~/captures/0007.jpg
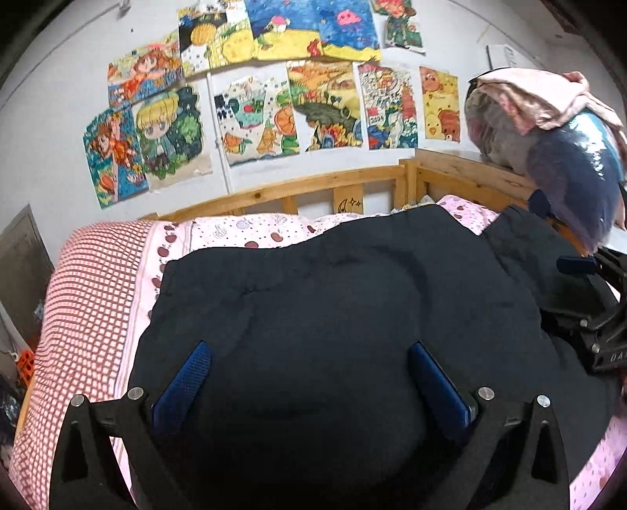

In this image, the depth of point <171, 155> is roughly 67.0 cm.
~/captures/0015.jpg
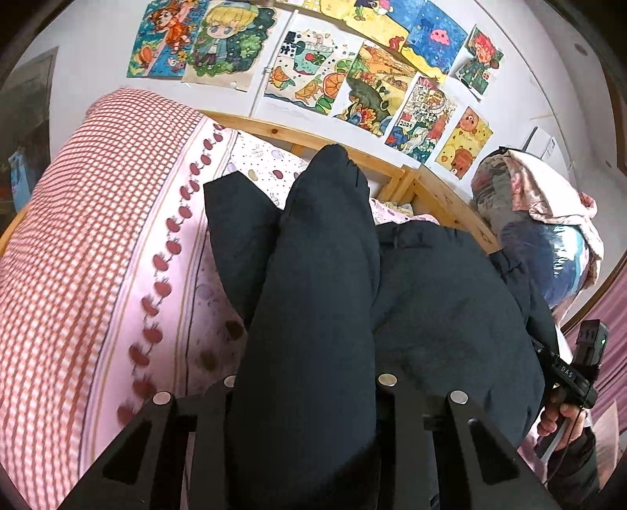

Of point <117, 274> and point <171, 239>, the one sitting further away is point <171, 239>.
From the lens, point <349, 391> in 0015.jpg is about 7.2 cm away.
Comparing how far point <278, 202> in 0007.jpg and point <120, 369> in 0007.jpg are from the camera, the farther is point <278, 202> in 0007.jpg.
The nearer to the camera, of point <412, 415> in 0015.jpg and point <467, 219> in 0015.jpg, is point <412, 415> in 0015.jpg.
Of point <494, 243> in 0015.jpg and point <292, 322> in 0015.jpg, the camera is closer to point <292, 322> in 0015.jpg.
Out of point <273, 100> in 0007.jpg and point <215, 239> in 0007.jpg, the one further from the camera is point <273, 100> in 0007.jpg.
